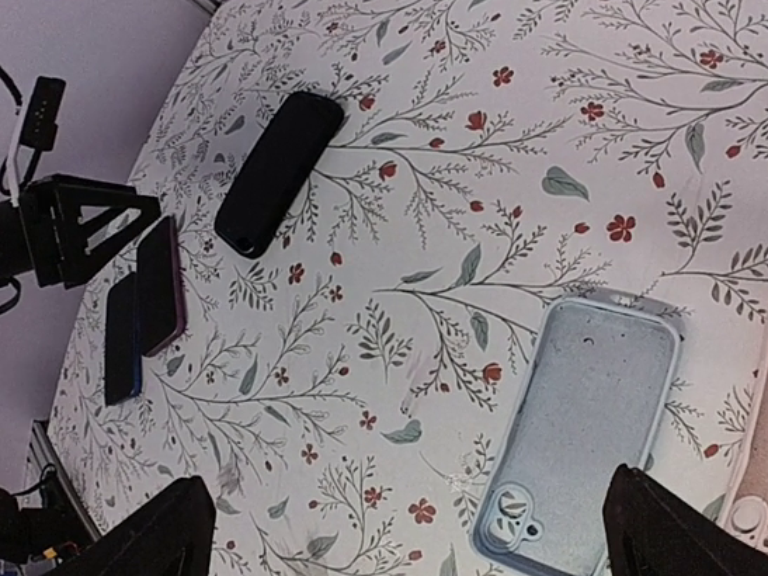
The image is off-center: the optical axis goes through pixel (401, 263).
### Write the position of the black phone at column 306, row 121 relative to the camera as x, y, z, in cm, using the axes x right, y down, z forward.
[-8.0, -12.1, 39.1]

